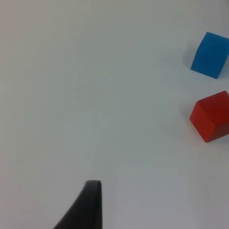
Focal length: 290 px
Which sits closer to the camera, the blue cube at pixel 212,54 or the red cube at pixel 216,116, in this frame?
the red cube
need width of the blue cube at pixel 212,54
5.0 centimetres
What distance separates the red cube at pixel 216,116 from the blue cube at pixel 212,54?
12.6 centimetres
